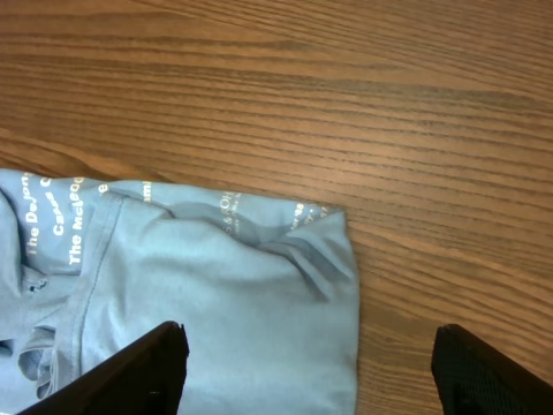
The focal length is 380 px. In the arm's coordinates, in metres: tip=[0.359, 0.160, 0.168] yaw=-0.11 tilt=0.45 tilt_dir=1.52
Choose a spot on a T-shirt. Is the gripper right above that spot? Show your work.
T-shirt: at (85, 259)
Going straight down, the gripper lands at: (316, 262)
Error right in the picture: about -0.158 m
Error up in the picture: about 0.000 m
Picture right, in the arm's axes = (cos(yaw), sin(yaw)) = (cos(-0.11), sin(-0.11)) = (0.994, -0.110)
Picture up, in the arm's axes = (-sin(yaw), cos(yaw)) = (0.110, 0.994)
Move = error right * picture right + error up * picture up = -0.158 * (0.994, -0.110) + 0.000 * (0.110, 0.994) = (-0.157, 0.017) m
New position = tip + move = (0.359, 0.160) + (-0.157, 0.017) = (0.202, 0.177) m
Distance to move = sqrt((-0.157)^2 + 0.017^2) = 0.158 m
Lined up (within 0.02 m)? 0.158 >= 0.02, so no
